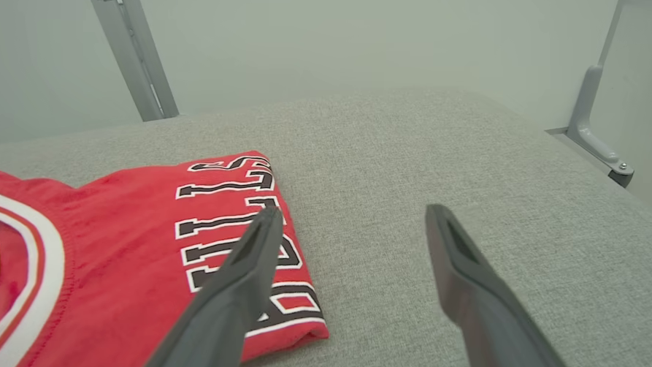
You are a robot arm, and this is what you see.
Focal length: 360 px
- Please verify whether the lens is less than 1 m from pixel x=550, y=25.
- Yes
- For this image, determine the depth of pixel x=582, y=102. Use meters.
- 0.874 m
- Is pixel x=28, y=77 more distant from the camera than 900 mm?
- No
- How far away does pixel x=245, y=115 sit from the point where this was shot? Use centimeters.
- 39.0 cm
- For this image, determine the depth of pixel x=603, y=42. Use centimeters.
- 77.4 cm
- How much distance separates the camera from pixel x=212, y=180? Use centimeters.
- 26.5 cm
